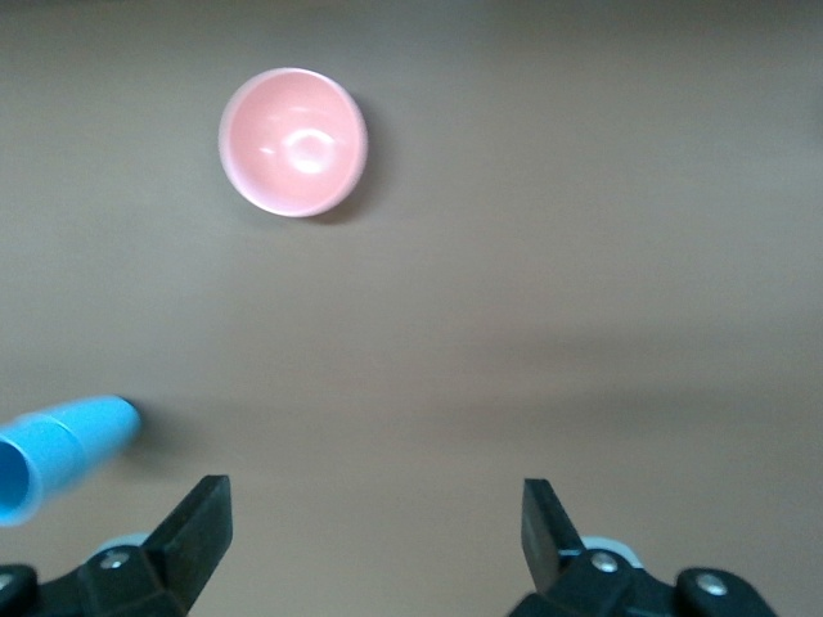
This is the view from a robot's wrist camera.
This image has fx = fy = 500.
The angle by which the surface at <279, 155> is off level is 18 deg.
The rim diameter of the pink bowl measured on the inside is 13 cm.
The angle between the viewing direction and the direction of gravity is 8 deg.
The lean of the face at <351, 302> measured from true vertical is 90 deg.
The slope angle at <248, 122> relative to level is 55 deg.
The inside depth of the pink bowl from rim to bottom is 4 cm.
